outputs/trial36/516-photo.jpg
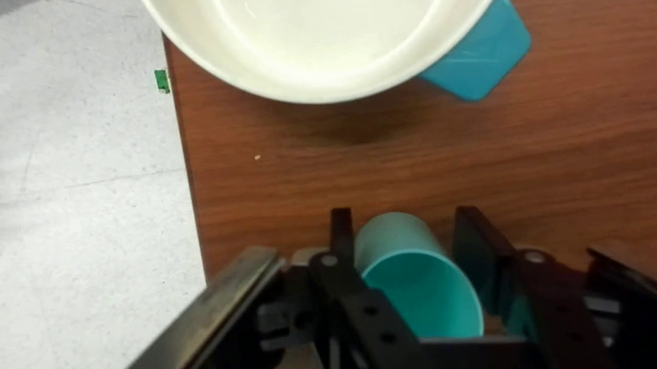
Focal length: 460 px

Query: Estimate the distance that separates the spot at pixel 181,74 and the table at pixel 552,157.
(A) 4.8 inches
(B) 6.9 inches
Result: B
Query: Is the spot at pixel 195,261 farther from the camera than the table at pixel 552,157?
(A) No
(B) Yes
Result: B
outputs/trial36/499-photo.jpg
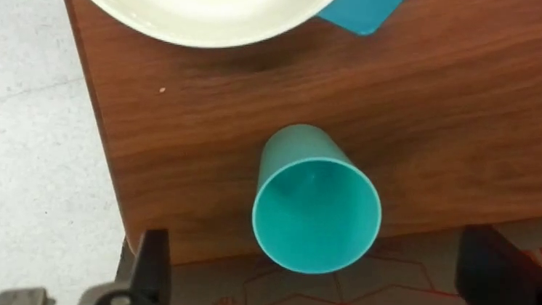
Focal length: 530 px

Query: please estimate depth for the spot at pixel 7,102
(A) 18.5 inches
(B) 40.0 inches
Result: B
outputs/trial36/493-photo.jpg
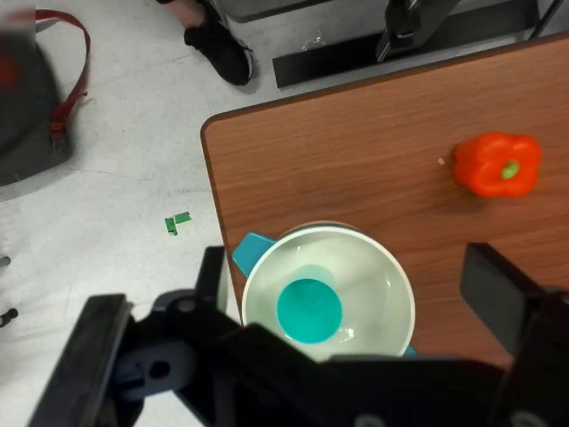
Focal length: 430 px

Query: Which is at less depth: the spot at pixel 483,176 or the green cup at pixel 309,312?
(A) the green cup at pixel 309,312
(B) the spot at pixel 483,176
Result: B
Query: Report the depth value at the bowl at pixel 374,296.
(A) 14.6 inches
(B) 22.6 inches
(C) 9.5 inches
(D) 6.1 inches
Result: A
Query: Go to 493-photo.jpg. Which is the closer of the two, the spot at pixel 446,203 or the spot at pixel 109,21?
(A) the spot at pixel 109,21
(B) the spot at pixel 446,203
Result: B
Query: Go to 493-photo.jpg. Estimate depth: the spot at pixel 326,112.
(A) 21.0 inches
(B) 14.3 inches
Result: B
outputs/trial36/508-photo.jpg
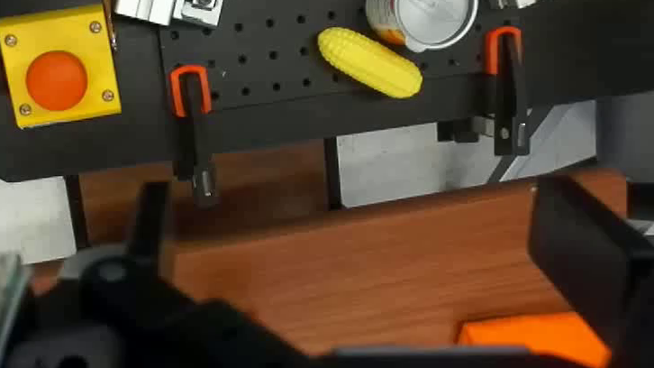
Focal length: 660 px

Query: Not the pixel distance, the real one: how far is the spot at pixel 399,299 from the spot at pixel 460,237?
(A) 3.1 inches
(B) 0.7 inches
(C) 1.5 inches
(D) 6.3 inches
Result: A
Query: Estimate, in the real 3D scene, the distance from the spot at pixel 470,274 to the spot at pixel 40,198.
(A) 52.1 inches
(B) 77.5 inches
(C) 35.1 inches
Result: C
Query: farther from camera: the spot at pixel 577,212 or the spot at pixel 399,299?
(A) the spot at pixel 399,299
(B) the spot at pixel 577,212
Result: A
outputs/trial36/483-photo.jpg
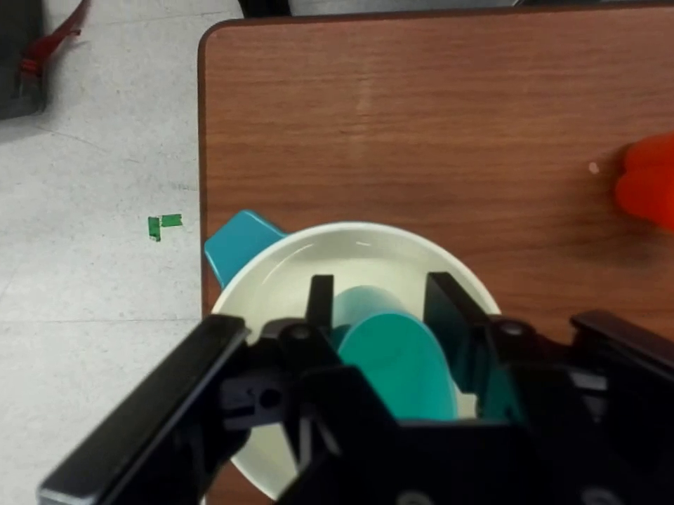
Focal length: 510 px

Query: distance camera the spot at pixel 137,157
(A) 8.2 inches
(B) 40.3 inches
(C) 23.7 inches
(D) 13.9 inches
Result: B
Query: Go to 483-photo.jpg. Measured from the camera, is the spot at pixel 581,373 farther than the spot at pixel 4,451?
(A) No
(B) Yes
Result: A
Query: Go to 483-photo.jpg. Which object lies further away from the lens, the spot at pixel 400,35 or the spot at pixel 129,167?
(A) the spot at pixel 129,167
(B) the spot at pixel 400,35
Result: A
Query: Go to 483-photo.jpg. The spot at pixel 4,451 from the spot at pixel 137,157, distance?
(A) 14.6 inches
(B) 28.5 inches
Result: B
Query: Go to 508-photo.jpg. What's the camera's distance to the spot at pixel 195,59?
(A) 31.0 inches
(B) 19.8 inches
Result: B
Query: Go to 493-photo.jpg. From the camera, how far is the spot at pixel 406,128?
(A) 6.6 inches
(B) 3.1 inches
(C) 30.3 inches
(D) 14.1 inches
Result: D
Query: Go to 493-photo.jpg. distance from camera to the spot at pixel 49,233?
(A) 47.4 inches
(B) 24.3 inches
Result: A
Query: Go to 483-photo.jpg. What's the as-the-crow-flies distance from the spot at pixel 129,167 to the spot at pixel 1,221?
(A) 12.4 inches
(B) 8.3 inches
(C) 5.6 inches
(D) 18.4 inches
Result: A
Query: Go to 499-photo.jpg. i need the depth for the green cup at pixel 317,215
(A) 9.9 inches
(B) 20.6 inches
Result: A
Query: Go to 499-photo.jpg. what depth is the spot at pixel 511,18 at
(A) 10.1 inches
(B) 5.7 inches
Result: A
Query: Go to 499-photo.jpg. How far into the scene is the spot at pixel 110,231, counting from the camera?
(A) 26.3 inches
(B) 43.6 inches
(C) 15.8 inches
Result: B
